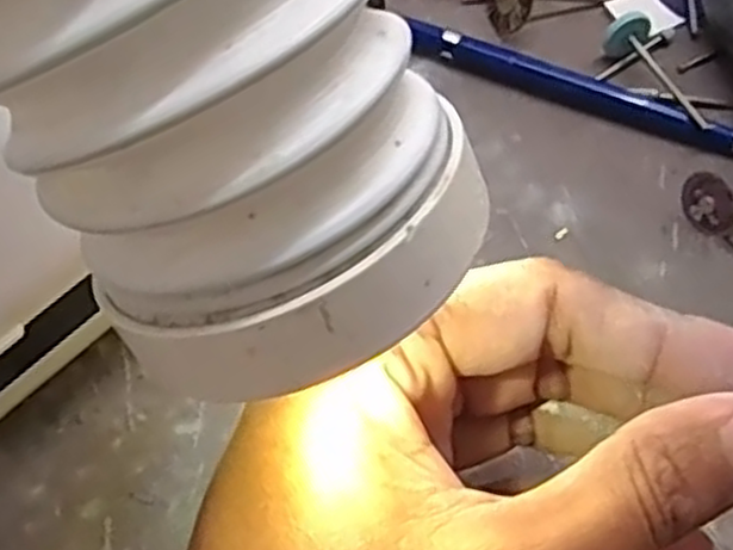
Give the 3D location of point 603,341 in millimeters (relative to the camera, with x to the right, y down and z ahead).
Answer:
(42, 12, 158)

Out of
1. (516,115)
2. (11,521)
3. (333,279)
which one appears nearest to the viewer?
(333,279)

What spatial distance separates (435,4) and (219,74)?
0.216m

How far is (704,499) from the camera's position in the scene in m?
0.147

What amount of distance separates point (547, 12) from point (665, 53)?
0.138ft

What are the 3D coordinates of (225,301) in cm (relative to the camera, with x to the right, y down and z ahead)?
(-1.9, 0.3, 12.1)

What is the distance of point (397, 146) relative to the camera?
0.124 m

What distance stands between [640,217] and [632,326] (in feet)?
0.365

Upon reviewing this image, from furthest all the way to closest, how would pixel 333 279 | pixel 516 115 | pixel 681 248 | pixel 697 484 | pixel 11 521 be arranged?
1. pixel 516 115
2. pixel 681 248
3. pixel 11 521
4. pixel 697 484
5. pixel 333 279

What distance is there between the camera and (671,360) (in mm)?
158

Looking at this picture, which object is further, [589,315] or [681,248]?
[681,248]

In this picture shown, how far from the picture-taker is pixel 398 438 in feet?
0.484

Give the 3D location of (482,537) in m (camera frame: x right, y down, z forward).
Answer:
(0.017, 0.039, 0.136)

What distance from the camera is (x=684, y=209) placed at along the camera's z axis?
25.8cm

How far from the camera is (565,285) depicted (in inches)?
6.27

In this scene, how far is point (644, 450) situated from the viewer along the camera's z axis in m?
0.148

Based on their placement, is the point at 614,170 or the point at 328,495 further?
the point at 614,170

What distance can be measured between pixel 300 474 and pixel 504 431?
0.065m

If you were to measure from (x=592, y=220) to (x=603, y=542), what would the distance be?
13.7 centimetres

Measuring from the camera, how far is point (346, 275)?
12.1 centimetres

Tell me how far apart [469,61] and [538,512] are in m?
0.179

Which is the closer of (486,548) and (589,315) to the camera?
(486,548)

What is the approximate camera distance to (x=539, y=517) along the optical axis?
14.0cm
